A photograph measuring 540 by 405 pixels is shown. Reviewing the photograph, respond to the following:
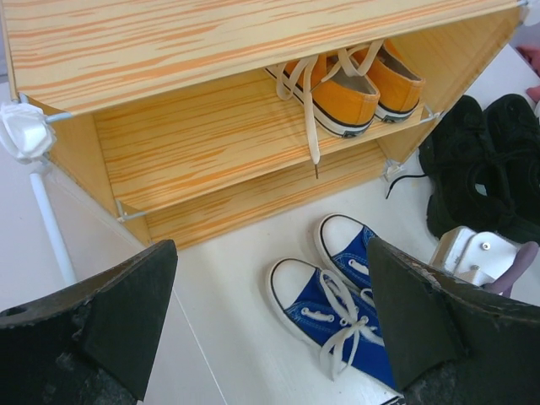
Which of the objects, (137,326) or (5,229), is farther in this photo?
(5,229)

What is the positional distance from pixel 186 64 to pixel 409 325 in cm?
19.4

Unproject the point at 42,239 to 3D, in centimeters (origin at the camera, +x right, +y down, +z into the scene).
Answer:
(-33.8, 5.4, 47.2)

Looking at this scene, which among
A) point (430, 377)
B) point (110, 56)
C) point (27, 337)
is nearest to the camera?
point (27, 337)

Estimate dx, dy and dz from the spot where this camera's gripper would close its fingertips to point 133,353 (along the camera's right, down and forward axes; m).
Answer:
(-0.044, 0.030, -0.043)

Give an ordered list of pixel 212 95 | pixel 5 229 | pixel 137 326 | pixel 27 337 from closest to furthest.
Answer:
1. pixel 27 337
2. pixel 137 326
3. pixel 212 95
4. pixel 5 229

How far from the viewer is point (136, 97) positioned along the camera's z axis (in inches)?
7.66

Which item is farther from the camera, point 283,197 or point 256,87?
point 283,197

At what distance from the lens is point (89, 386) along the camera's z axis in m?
0.082

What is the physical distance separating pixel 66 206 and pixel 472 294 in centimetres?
21.2

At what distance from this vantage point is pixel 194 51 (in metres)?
0.215

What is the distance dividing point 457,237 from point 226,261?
318mm

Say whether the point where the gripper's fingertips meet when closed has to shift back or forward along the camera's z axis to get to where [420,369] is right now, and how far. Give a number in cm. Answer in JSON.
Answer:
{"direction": "back", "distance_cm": 5.9}

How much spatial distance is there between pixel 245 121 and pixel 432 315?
0.348 meters

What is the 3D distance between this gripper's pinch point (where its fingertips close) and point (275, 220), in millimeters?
364

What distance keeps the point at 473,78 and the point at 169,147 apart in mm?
347

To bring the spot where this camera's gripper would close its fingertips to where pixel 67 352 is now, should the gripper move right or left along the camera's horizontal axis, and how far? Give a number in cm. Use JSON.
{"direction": "left", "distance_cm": 4.5}

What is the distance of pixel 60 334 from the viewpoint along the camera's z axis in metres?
0.072

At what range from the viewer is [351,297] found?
0.434 meters

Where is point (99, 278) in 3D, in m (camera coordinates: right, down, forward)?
(-0.054, 0.024, 0.100)

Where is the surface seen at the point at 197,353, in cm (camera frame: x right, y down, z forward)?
(-10.2, 19.8, 42.6)

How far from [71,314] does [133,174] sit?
0.306m

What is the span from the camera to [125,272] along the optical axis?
10.4 centimetres

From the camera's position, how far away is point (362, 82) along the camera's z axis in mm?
361

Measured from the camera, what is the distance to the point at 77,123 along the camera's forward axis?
0.298 m

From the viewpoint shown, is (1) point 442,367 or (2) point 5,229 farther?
(2) point 5,229

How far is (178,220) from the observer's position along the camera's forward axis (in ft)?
1.582
